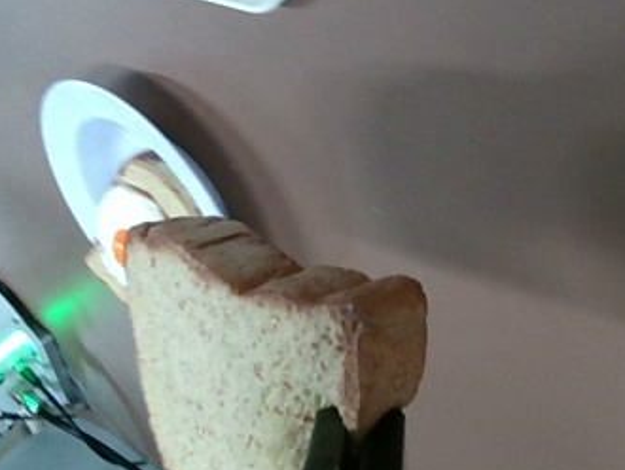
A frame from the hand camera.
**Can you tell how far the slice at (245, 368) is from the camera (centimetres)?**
18.5 centimeters.

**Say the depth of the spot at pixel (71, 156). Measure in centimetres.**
57.5 centimeters.

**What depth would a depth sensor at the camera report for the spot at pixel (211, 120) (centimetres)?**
47.0 centimeters.

